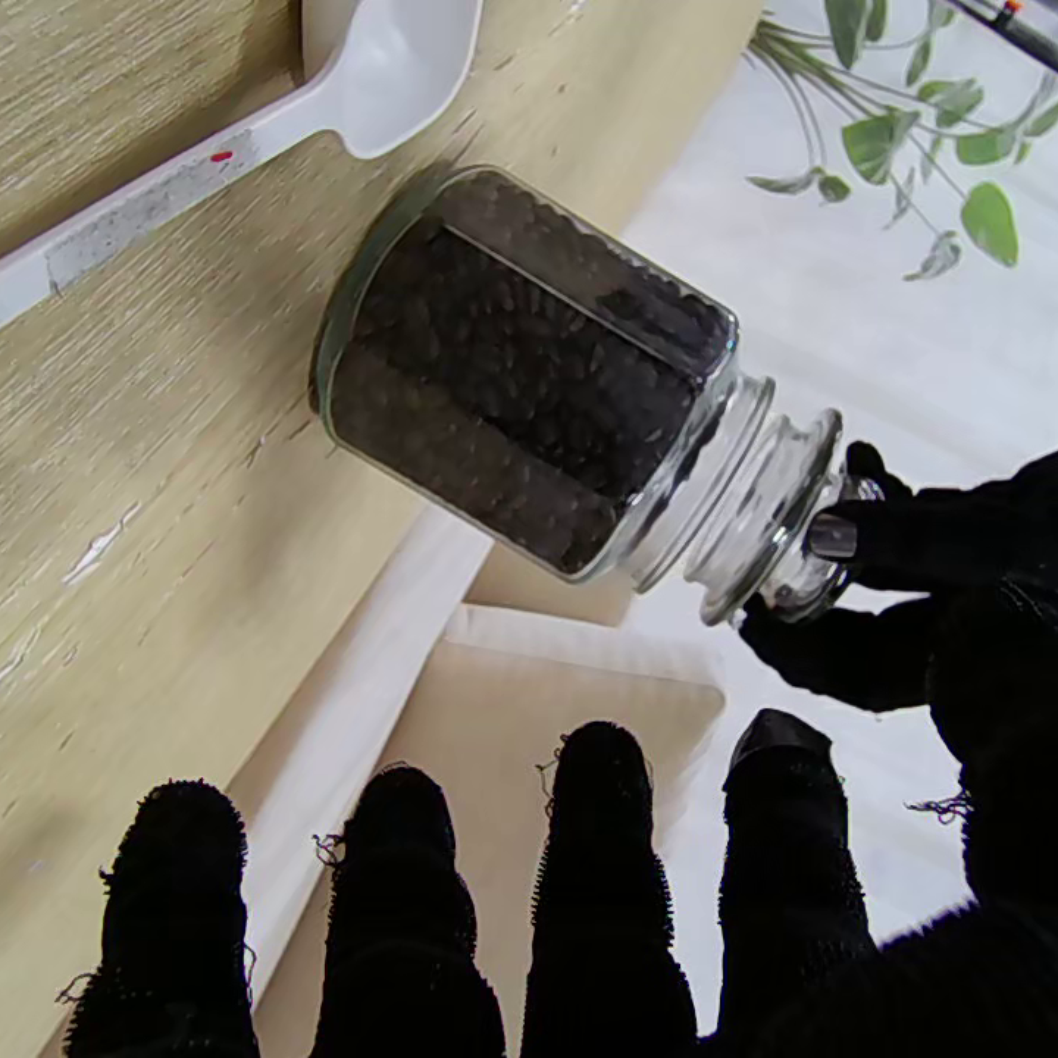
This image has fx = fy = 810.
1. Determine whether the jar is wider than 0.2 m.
Nope
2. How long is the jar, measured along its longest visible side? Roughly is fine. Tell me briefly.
0.17 m or so.
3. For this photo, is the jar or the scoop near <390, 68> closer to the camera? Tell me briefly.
The nearer one is the scoop.
